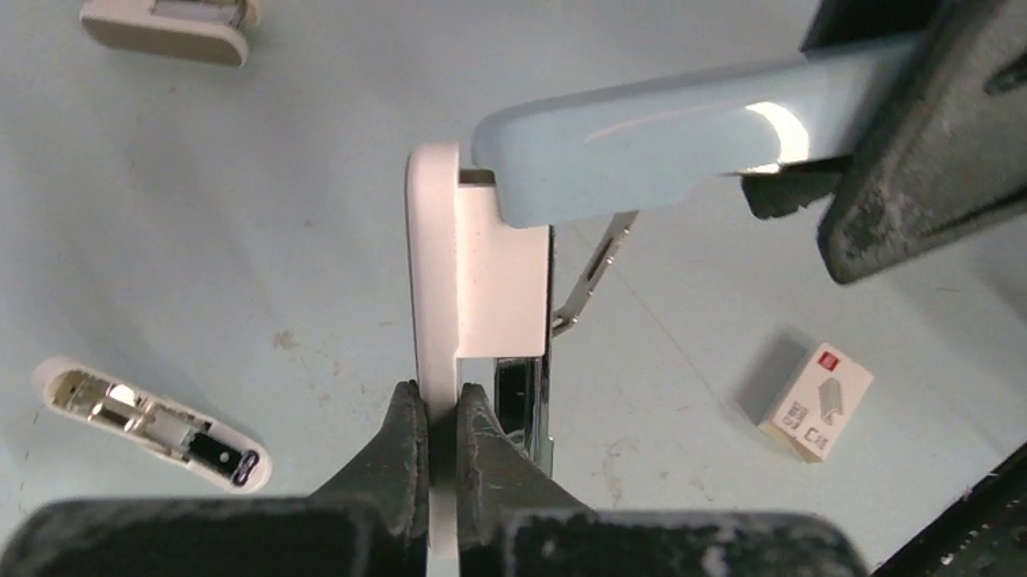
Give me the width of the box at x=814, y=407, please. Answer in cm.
3.3 cm, roughly.
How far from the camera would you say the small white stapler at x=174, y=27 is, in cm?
35.0 cm from the camera.
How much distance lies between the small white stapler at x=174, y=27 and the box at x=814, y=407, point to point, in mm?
About 418 mm apart.
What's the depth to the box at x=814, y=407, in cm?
Looks like 28.8 cm.
